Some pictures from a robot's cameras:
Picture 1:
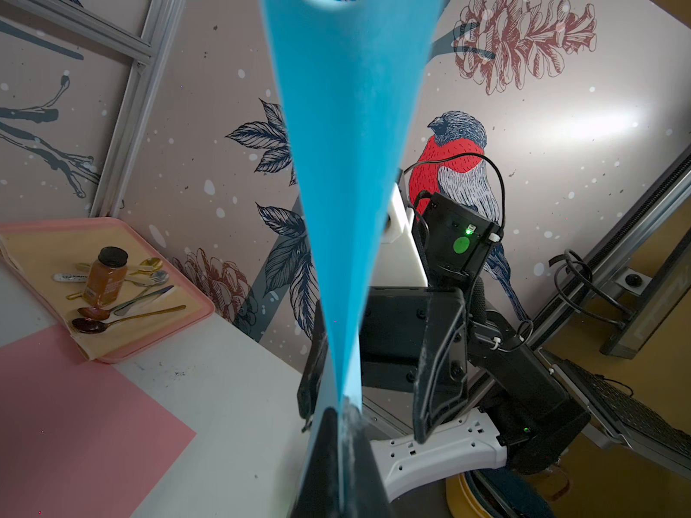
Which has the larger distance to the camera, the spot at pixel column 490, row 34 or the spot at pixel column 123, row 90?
spot at pixel column 123, row 90
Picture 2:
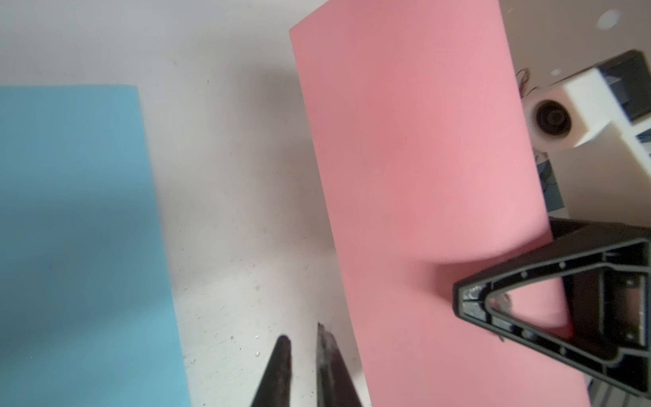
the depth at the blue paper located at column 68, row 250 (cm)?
17.8
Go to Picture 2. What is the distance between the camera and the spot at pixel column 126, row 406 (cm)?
17.0
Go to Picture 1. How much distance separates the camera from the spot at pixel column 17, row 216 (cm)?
58.7
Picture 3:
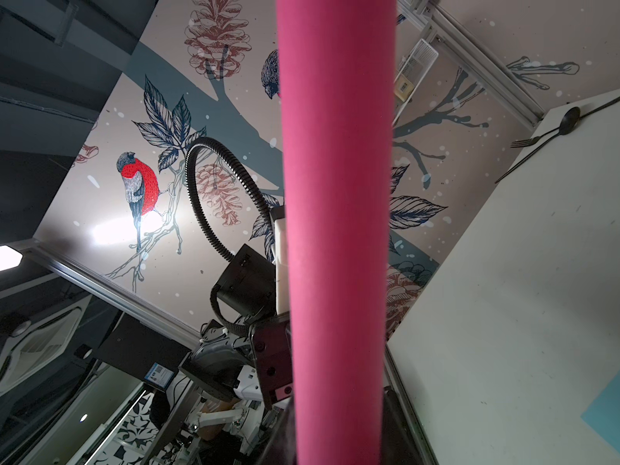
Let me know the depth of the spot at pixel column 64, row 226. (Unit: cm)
76.7
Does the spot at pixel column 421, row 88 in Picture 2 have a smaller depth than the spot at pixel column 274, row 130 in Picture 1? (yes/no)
yes
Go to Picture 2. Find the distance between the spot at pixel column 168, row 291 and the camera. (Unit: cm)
20.2
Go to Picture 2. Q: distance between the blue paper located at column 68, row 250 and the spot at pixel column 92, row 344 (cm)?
6.4
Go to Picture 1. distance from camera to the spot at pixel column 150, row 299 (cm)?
62.6
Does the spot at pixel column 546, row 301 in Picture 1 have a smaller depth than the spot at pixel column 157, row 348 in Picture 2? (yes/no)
no
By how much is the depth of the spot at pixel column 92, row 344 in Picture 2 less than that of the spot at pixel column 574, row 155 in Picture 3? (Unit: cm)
29.1
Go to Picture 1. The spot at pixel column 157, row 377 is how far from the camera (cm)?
51.2
